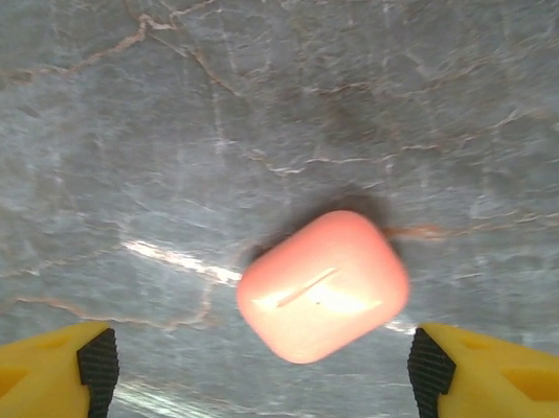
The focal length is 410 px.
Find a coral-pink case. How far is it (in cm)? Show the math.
Location: (323, 285)
Opposite edges: (257, 333), (389, 245)
Size in pixels = sqrt((389 - 257)^2 + (333 - 245)^2) = 159 px
Actual size ≈ 5.8 cm
Distance = focal length * actual size / size in pixels = 410 * 5.8 / 159 = 15.0 cm
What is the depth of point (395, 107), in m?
0.145
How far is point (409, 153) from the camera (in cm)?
14.7
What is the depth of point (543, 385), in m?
0.070
